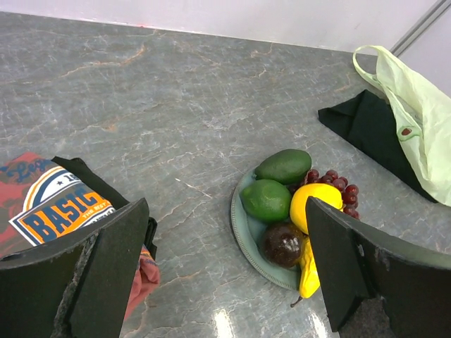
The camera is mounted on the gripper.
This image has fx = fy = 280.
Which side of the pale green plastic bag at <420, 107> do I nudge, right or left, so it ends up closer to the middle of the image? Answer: right
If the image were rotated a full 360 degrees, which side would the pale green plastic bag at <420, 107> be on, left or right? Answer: right
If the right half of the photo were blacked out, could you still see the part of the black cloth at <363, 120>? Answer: no
